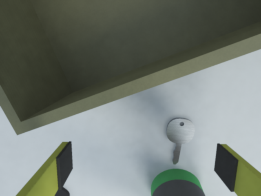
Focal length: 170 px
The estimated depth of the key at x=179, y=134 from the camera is 15.8 cm.
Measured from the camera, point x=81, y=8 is 13.7 cm away.
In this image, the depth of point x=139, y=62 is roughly 14.4 cm.
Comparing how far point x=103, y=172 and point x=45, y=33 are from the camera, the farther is point x=103, y=172.
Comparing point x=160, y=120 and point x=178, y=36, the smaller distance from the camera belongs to point x=178, y=36.
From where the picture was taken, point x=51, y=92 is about 12.4 cm away.
